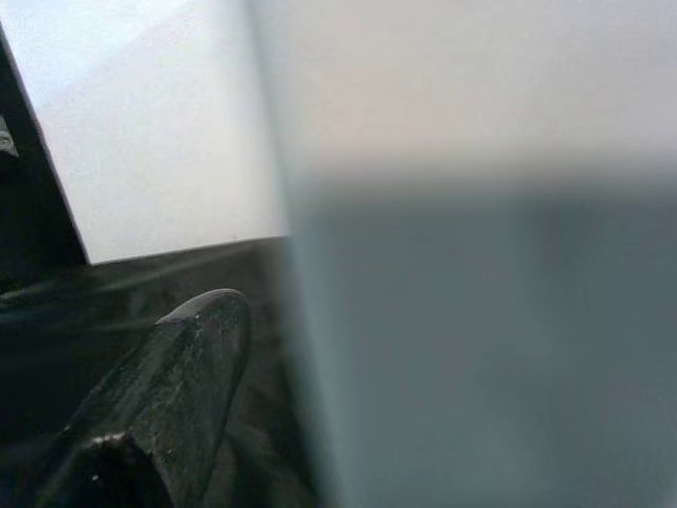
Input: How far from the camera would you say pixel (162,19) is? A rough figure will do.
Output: 45 cm
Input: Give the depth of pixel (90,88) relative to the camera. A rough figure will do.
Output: 47 cm
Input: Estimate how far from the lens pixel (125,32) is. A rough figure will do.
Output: 45 cm
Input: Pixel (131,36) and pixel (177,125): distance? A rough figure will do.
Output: 10 cm
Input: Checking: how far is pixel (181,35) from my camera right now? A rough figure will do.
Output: 45 cm
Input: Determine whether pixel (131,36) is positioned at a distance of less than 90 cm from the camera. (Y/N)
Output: Y
